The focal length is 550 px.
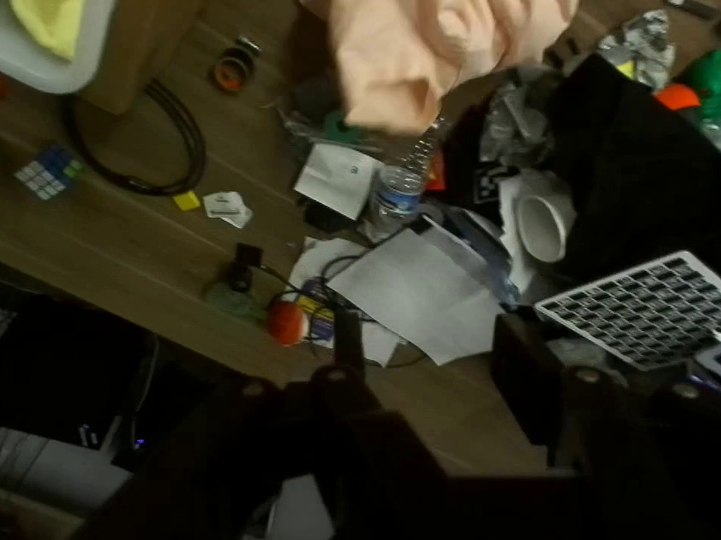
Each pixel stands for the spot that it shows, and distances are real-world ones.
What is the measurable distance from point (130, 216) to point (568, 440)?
3.031ft

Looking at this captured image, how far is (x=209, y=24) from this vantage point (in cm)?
67.0

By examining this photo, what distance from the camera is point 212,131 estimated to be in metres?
0.779

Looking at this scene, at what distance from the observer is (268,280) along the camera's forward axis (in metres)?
0.987

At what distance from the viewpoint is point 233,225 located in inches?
35.60

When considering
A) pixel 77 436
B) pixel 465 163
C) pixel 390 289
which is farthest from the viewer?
pixel 77 436

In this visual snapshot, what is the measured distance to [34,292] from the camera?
2244 mm

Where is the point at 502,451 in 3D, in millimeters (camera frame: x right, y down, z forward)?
(325, 419, 1290)

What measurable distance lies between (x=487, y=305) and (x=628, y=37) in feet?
1.386

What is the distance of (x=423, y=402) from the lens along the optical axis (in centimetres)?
119.3

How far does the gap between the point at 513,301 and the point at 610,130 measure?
284 mm

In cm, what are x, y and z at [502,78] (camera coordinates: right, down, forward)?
(17.2, -23.4, 68.4)

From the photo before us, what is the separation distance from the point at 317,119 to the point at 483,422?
79.2cm

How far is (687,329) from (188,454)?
847 millimetres

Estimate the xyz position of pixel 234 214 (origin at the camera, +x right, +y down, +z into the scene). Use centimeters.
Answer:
(-20.5, -9.0, 88.5)

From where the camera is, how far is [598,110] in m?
0.620

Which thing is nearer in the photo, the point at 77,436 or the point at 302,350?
the point at 302,350

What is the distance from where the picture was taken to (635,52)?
25.11 inches

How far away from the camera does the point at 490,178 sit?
0.751m

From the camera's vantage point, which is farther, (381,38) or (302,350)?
(302,350)

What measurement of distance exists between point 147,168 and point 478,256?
523 millimetres

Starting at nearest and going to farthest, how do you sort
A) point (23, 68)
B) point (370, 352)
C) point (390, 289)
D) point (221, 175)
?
1. point (23, 68)
2. point (221, 175)
3. point (390, 289)
4. point (370, 352)

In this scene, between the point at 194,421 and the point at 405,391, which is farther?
the point at 405,391
